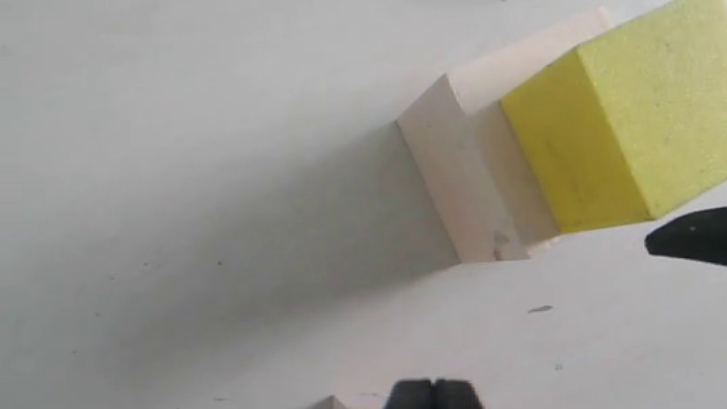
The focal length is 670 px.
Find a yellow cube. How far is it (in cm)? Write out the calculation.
Position in the image: (654, 112)
Endpoints: (604, 35), (683, 202)
Size in the image = √((683 - 604)² + (202 - 35)²) = 185 px
Physical size ≈ 5.8 cm
Distance = focal length × physical size / size in the image = 670 × 5.8 / 185 = 21.0 cm
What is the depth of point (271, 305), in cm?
31.0
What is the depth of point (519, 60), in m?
0.267
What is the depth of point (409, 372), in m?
0.328
